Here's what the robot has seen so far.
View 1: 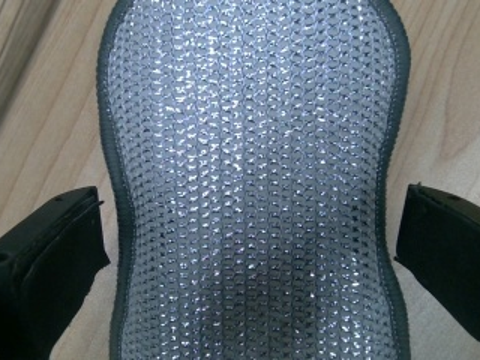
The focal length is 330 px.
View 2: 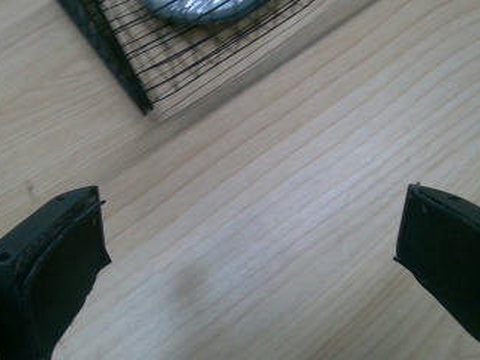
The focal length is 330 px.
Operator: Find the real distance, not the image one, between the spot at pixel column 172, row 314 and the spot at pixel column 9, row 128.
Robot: Roughly 0.146 m.
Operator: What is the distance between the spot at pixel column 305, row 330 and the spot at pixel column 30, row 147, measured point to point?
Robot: Roughly 0.171 m.
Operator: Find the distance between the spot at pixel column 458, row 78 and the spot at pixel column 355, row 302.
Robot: Roughly 0.126 m.
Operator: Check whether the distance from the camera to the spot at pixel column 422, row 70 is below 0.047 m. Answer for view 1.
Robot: No.
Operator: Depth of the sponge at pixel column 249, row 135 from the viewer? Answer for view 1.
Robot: Roughly 0.100 m.
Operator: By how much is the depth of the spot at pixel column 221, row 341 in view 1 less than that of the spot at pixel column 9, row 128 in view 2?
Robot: 0.079 m.
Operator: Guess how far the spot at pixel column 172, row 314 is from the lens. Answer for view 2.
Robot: Roughly 0.138 m.
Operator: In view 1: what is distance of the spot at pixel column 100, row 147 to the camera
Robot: Roughly 0.117 m.
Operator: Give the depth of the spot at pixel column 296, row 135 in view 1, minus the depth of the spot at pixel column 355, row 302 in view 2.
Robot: -0.035 m.
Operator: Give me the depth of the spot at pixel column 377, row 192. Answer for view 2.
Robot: Roughly 0.154 m.
